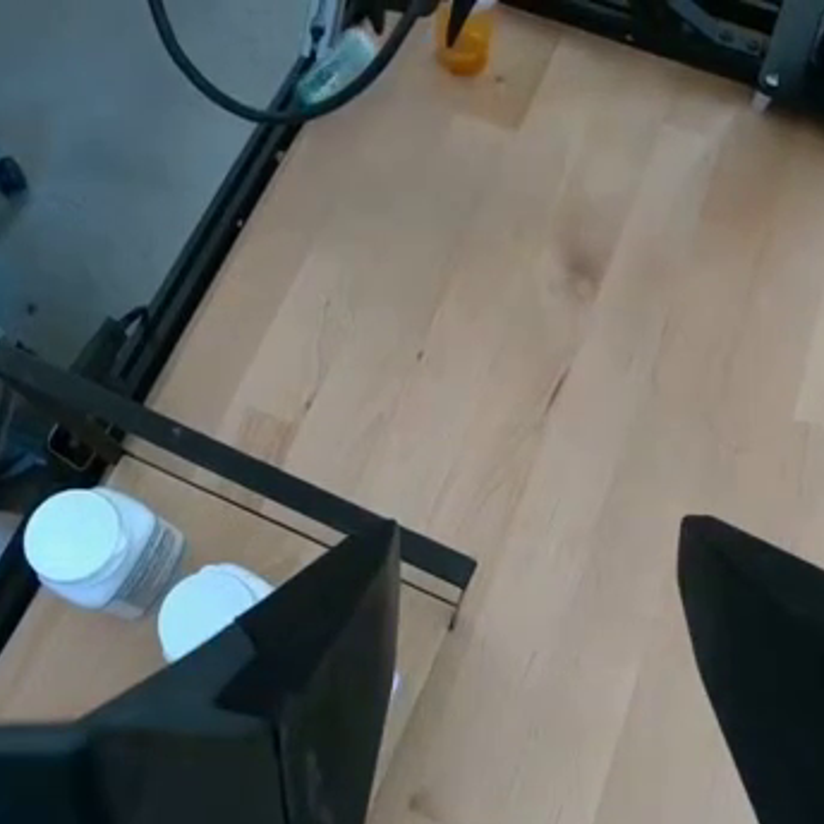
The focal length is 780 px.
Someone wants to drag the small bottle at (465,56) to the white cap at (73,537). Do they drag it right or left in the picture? left
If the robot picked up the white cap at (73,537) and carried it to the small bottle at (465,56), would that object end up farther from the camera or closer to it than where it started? farther
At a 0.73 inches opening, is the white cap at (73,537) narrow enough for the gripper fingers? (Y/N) N
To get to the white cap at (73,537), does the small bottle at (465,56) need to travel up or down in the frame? down
